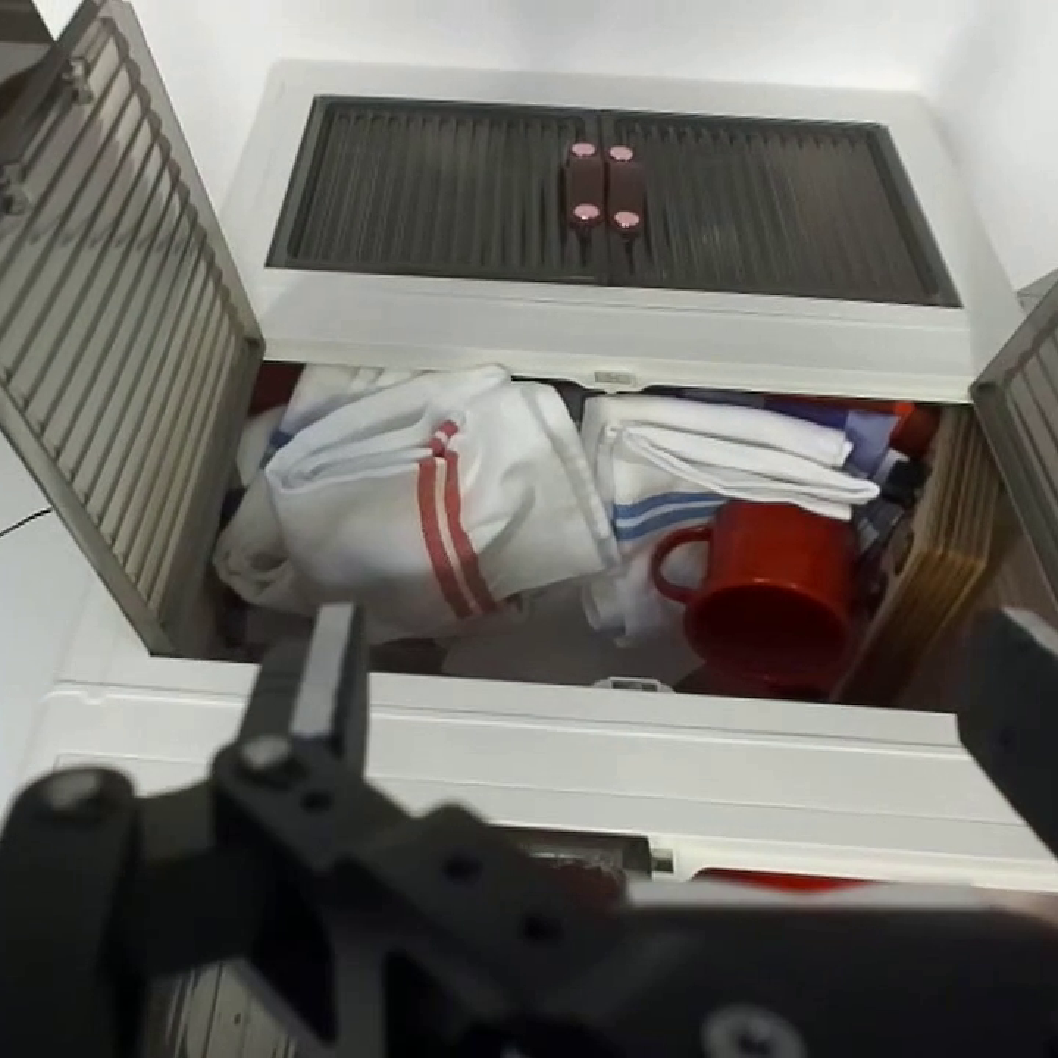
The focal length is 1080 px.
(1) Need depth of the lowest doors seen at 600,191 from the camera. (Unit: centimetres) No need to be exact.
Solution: 65cm.
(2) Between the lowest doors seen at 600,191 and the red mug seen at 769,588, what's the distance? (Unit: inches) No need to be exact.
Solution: 10in.
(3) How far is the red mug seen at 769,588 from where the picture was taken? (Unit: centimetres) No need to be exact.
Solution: 57cm.
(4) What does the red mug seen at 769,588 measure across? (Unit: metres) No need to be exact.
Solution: 0.11m.
